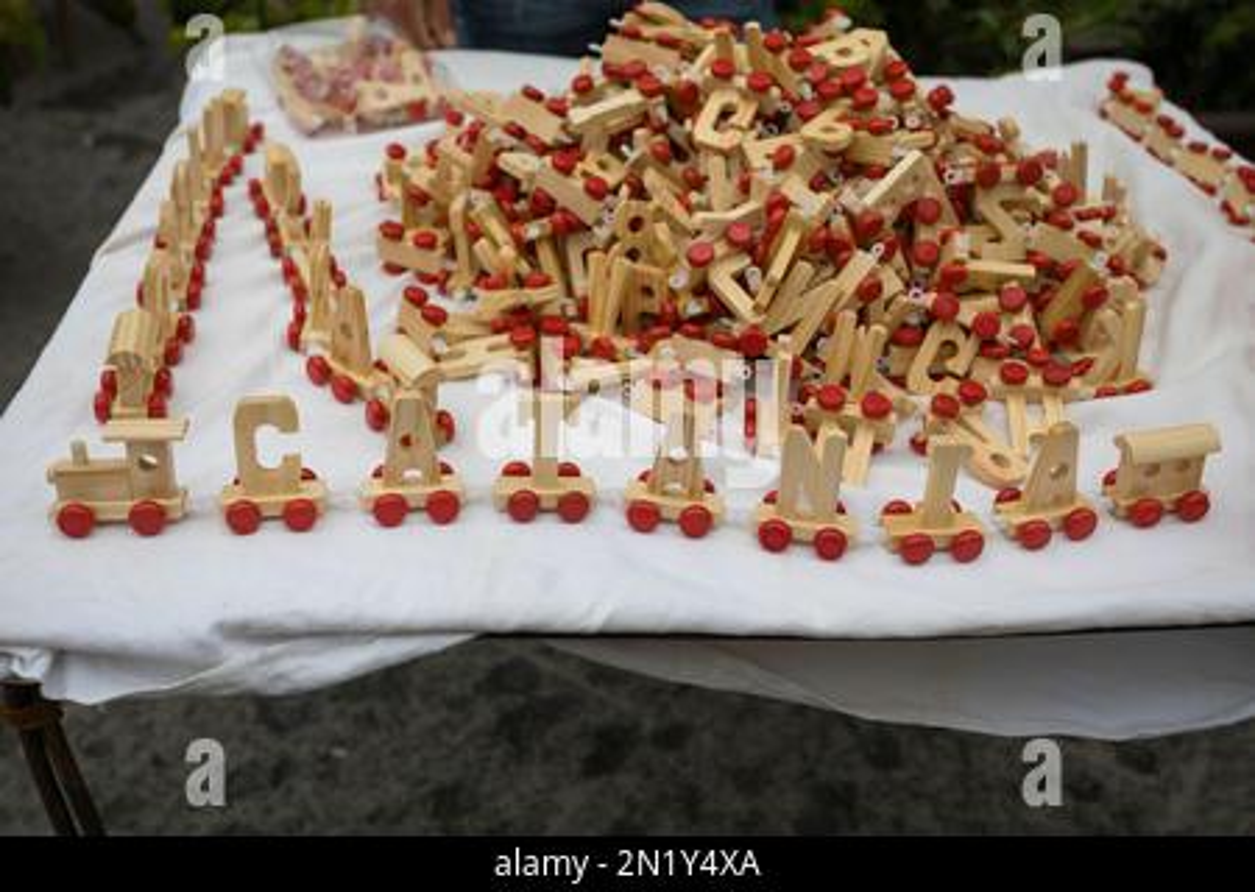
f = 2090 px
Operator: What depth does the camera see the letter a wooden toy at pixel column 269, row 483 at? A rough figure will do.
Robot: 96 centimeters
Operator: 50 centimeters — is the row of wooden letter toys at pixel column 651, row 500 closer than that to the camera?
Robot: No
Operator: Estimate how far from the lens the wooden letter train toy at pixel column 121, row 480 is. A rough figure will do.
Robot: 95 centimeters
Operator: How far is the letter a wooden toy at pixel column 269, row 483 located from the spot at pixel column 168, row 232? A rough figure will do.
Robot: 26 centimeters
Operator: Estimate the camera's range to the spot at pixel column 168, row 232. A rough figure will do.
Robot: 117 centimeters
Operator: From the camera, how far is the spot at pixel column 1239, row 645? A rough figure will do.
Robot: 96 centimeters
